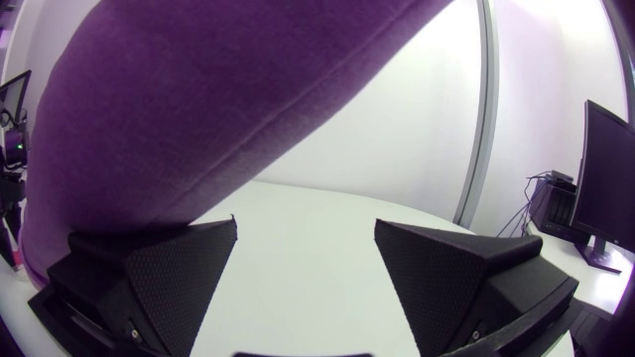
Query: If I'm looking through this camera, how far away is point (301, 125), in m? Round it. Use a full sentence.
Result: From the lens, point (301, 125) is about 0.08 meters away.
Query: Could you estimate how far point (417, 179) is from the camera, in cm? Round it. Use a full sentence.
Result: The distance between the lens and point (417, 179) is 81 centimeters.
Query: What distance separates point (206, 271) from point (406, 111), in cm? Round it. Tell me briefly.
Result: Straight-line distance, point (206, 271) to point (406, 111): 82 centimeters.
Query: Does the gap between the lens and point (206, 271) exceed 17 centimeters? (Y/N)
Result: N
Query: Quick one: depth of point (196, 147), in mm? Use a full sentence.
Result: Point (196, 147) lies at roughly 60 millimeters from the camera.
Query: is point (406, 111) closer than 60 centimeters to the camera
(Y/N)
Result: N
